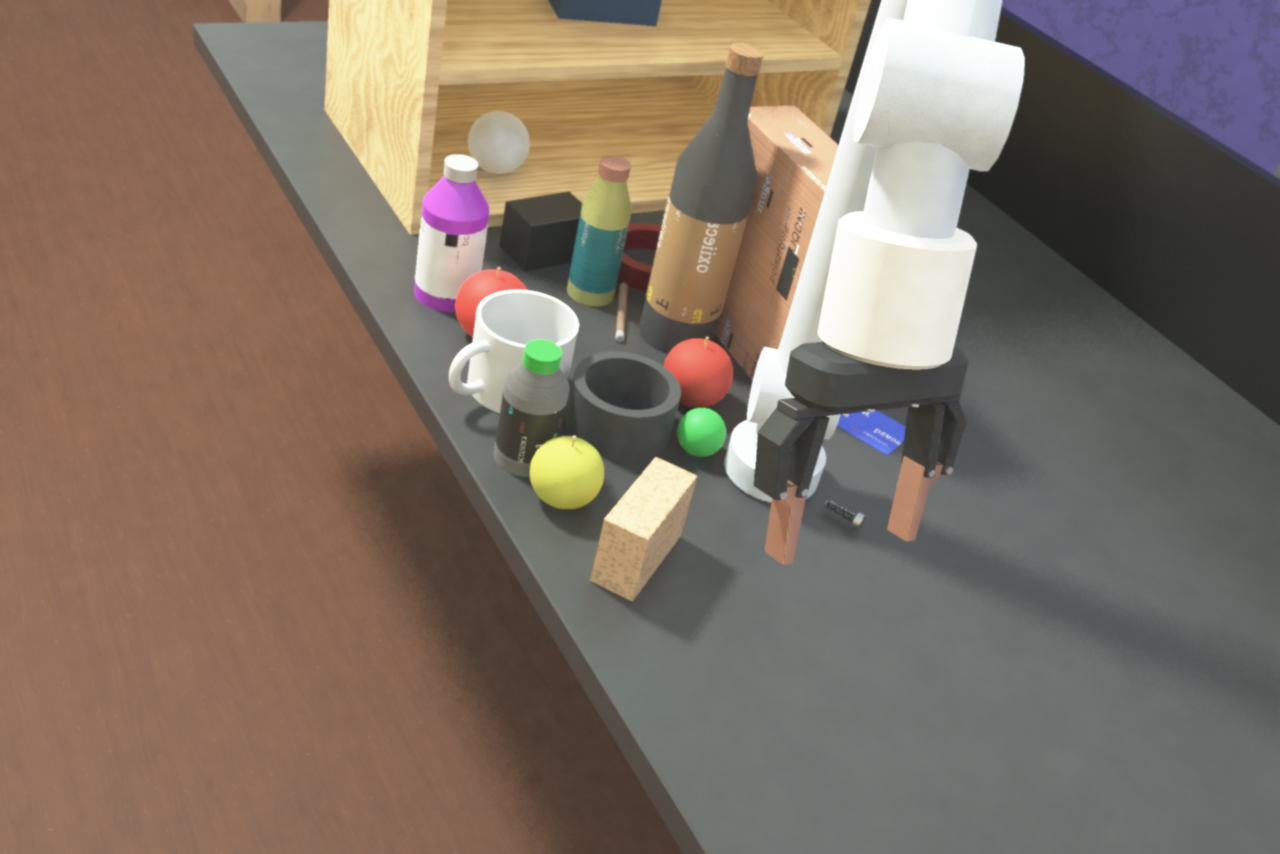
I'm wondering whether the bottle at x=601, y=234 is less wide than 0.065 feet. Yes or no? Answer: No
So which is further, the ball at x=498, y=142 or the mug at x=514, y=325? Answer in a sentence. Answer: Of the ball at x=498, y=142 and the mug at x=514, y=325, the one farther from the camera is the ball.
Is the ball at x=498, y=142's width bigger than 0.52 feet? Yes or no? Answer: No
